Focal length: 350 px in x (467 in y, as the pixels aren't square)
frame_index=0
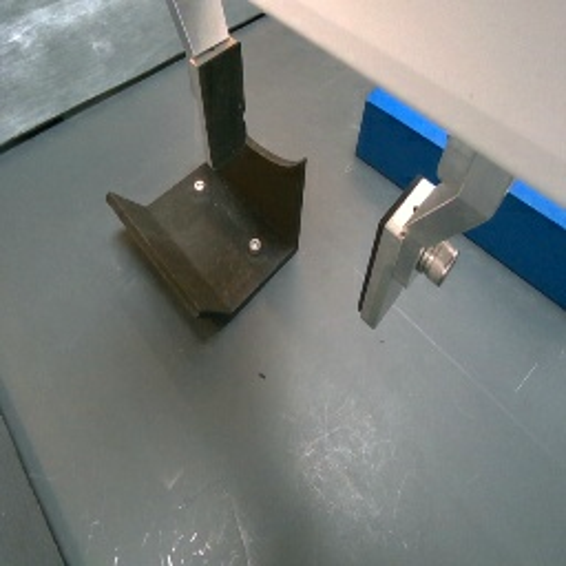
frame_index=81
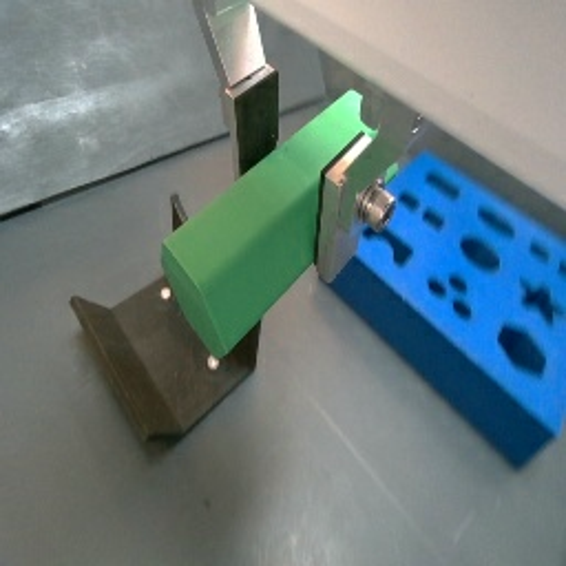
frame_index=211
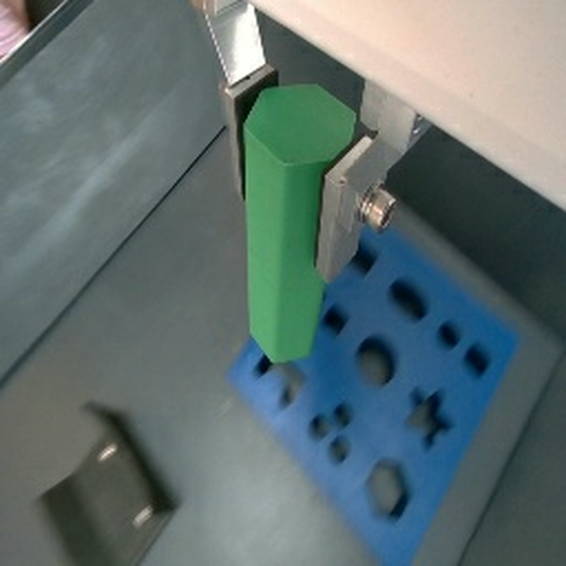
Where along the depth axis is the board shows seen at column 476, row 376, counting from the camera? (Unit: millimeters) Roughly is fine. 360mm.
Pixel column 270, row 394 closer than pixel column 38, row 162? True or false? True.
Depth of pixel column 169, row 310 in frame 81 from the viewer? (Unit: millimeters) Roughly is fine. 325mm.
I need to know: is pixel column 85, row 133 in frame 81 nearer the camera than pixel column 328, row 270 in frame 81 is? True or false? False.
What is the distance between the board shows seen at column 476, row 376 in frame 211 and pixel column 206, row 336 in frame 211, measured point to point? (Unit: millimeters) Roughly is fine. 320mm.
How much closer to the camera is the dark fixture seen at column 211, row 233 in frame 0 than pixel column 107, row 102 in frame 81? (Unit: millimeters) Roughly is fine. 127mm.
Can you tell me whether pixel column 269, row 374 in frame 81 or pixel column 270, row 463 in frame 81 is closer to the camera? Pixel column 270, row 463 in frame 81.
